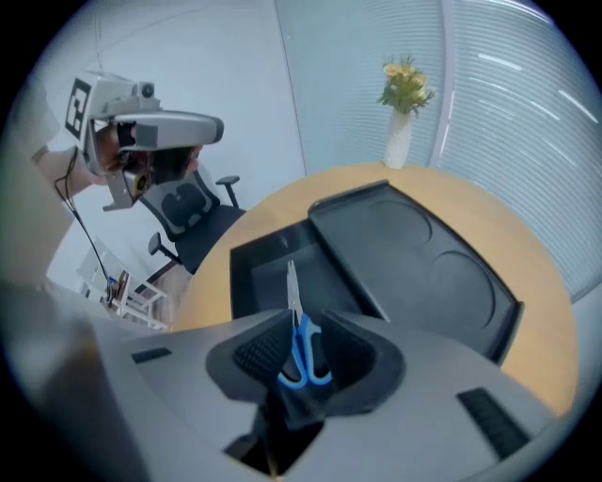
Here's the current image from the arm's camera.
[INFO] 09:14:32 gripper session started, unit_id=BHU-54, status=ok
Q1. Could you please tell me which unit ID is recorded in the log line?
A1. BHU-54

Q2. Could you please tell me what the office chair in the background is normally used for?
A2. Sitting on

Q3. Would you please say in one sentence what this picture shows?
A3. A gripper holds a pair of blue-handled scissors over a black tray or box on a round wooden table, with a person wearing a headset nearby.

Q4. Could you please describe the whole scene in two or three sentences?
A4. The view is a wide, round fisheye image of a room with a light wooden table, where black trays sit in front of a gripper holding scissors. A white vase of yellowish flowers stands on the far side of the table, with blinds behind it. On the left are a person wearing a head-mounted device and a dark office chair.

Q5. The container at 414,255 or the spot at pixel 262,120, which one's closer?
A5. the container at 414,255

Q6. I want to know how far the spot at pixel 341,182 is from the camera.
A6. ~360mm

